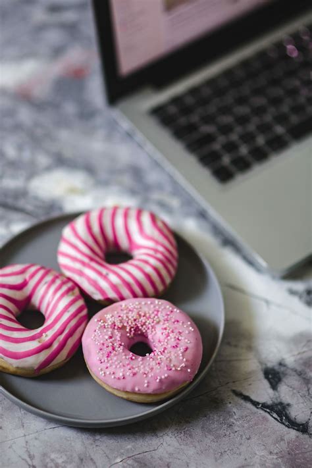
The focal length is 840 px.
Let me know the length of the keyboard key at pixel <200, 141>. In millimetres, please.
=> 26 millimetres
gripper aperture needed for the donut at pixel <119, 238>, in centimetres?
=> 8.9 centimetres
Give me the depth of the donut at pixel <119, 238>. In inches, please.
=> 25.1 inches
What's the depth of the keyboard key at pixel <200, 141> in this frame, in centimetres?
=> 71.0 centimetres
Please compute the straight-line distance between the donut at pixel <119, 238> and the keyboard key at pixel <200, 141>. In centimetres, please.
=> 12.8 centimetres
